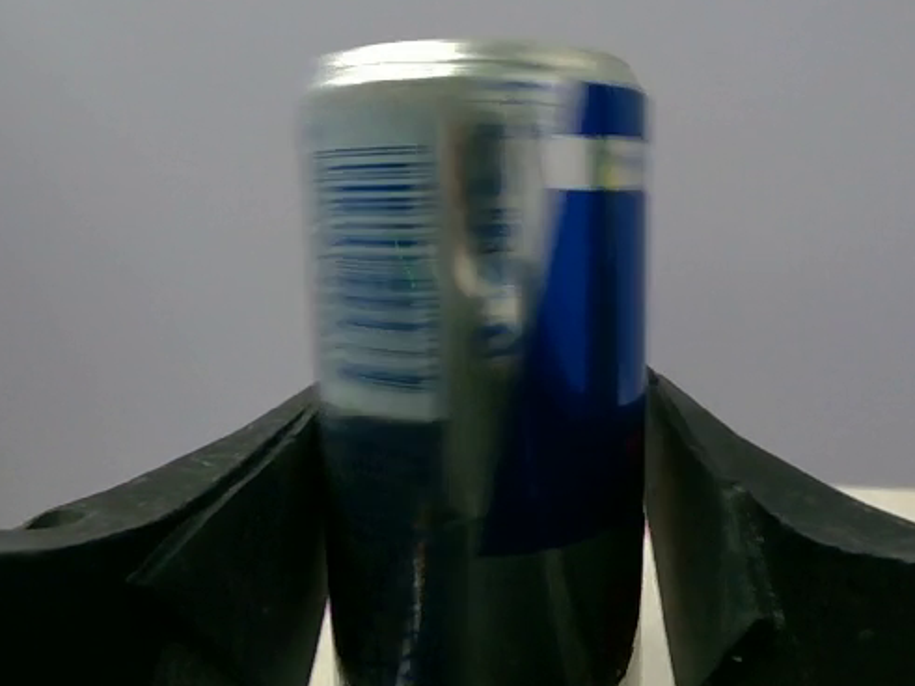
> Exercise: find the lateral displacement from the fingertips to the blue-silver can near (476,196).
0.1 centimeters left
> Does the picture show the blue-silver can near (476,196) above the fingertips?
yes
